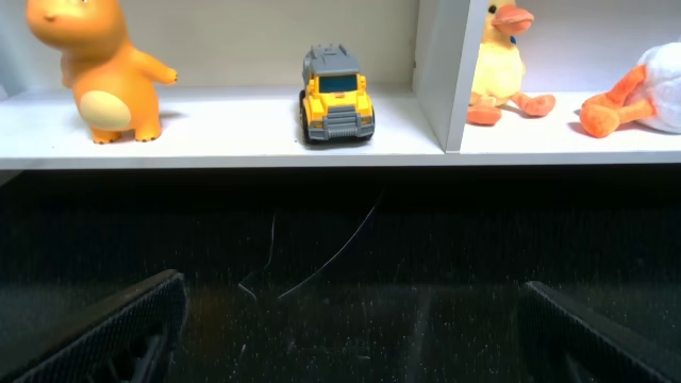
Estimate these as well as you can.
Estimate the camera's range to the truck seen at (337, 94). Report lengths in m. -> It's 0.291m away.
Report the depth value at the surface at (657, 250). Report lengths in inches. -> Looks like 12.5in.
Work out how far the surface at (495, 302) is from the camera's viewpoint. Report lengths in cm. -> Maybe 27.4cm.
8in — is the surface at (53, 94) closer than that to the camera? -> No
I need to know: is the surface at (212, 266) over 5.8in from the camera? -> Yes
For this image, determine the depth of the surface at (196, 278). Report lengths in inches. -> Estimated at 12.0in.
